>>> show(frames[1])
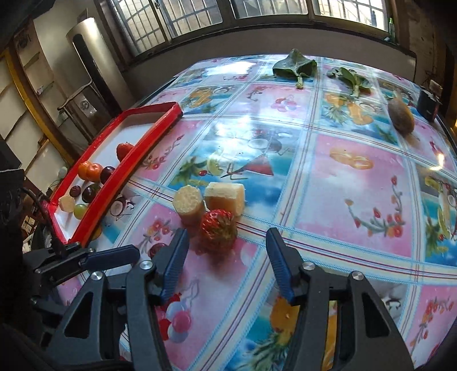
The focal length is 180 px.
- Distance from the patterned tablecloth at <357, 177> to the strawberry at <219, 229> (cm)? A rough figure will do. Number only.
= 14
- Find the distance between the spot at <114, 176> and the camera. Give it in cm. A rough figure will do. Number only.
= 19
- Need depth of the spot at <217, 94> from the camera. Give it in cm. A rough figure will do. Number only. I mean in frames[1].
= 32
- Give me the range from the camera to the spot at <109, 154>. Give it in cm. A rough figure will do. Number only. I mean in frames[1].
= 29
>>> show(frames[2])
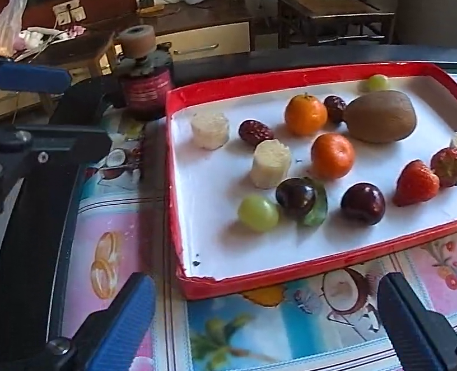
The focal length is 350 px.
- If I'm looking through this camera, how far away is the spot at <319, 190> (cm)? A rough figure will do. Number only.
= 23
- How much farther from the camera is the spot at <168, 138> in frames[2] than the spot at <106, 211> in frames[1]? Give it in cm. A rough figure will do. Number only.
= 6
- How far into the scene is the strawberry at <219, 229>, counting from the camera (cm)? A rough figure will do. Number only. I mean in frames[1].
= 12
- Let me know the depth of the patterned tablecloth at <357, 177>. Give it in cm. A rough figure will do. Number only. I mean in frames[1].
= 14
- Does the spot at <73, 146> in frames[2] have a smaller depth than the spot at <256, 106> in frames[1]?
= yes
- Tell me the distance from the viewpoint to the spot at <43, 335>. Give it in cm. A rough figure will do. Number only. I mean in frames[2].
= 18
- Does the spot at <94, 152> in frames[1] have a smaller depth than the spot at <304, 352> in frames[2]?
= no
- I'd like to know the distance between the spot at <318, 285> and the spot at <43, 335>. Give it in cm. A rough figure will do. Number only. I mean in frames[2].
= 18
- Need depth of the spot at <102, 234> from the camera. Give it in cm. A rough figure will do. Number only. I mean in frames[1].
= 18
